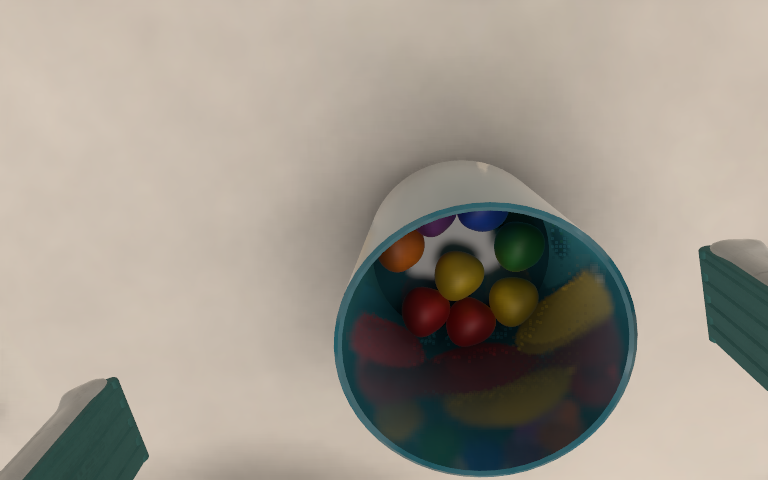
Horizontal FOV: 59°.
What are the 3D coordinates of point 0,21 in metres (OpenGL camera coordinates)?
(-0.129, 0.074, -0.230)

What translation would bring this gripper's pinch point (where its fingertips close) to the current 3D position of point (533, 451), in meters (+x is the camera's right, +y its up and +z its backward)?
(0.035, -0.028, -0.015)

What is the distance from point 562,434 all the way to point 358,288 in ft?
0.23

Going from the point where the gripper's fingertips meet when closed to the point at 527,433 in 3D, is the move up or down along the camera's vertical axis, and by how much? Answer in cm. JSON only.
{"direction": "down", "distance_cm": 2.6}

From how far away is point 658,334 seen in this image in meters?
0.26

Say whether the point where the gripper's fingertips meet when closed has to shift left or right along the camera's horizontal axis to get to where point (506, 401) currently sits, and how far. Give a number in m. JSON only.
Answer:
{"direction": "right", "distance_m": 0.032}

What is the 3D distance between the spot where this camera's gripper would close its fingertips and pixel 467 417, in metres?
0.05

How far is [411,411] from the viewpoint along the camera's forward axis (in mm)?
199

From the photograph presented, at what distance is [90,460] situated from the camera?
0.501 feet

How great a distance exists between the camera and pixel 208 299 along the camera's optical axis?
0.26 metres

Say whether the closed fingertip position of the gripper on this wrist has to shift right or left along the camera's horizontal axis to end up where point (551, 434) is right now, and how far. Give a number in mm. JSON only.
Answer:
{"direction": "right", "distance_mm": 40}

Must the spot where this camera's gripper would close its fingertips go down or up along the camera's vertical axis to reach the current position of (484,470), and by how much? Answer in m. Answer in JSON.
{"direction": "down", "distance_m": 0.033}

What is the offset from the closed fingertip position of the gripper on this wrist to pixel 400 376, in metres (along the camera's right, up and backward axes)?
(-0.001, -0.014, -0.042)

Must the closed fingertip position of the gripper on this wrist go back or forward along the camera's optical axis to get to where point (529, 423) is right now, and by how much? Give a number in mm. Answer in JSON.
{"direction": "forward", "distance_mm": 25}

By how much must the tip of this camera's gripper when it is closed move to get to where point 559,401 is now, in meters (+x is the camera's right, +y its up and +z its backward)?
(0.044, -0.017, -0.025)

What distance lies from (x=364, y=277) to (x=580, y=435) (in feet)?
0.26

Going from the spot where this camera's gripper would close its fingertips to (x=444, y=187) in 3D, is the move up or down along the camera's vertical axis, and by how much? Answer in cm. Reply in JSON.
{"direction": "up", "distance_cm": 4.3}

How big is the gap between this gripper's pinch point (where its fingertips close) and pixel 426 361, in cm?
6.2

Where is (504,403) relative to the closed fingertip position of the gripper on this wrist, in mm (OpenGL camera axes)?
(31, -21, -38)

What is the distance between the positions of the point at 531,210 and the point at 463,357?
9.0cm
